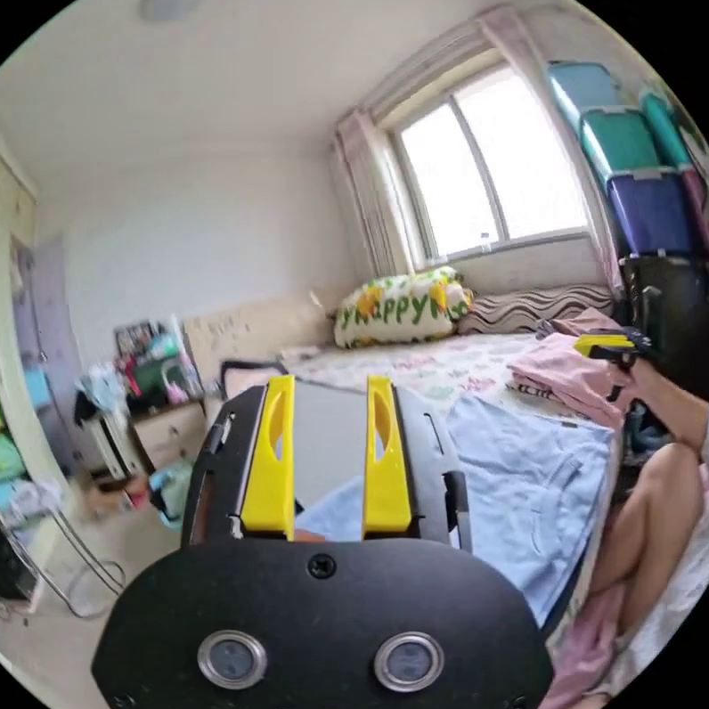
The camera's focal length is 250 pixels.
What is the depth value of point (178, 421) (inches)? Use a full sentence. Looking through the camera, point (178, 421) is about 57 in away.
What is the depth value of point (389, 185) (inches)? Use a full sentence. Looking through the camera, point (389, 185) is about 87 in away.
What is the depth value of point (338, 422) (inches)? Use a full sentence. Looking through the camera, point (338, 422) is about 32 in away.
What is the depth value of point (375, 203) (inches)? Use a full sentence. Looking through the camera, point (375, 203) is about 92 in away.
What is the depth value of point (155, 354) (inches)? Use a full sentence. Looking through the camera, point (155, 354) is about 62 in away.
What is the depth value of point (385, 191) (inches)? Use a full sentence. Looking through the camera, point (385, 191) is about 86 in away.
